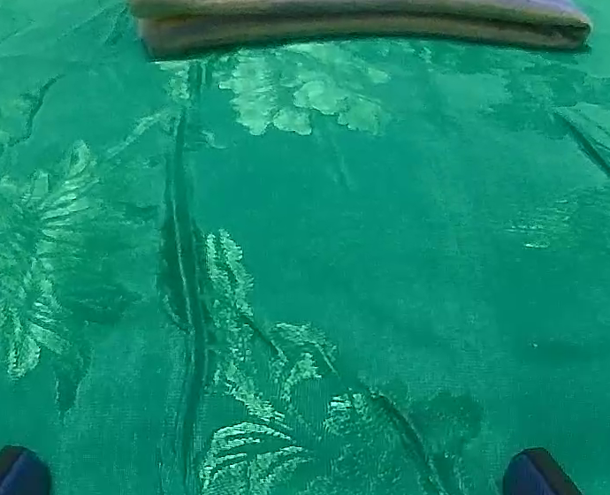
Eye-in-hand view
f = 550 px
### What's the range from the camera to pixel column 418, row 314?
~12.3 cm.

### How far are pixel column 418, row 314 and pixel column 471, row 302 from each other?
~1.4 cm.

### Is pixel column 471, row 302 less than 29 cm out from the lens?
Yes.

